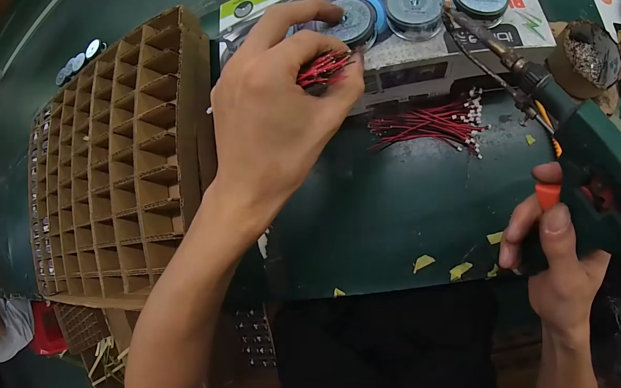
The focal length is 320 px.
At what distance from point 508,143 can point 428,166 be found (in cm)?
9.3

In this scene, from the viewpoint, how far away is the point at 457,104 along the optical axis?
0.953 ft

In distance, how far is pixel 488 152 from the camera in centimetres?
29.7

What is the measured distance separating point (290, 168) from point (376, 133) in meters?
0.16

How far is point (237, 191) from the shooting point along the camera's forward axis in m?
0.20

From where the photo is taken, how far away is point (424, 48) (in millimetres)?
219

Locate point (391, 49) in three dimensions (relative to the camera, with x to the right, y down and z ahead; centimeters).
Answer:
(5.8, -11.3, 22.7)

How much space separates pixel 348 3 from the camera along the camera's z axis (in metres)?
0.21

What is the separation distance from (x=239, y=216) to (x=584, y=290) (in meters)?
0.24

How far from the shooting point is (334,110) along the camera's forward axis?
0.668 feet

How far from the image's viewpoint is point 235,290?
45.51 inches

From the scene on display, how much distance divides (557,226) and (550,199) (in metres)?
0.04

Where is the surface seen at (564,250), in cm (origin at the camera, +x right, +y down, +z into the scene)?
(15.3, 3.2, 14.9)

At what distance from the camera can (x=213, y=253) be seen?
208 mm

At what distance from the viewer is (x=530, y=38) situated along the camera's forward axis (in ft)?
0.63

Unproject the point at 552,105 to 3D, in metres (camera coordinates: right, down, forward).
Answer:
(0.127, -0.052, 0.133)
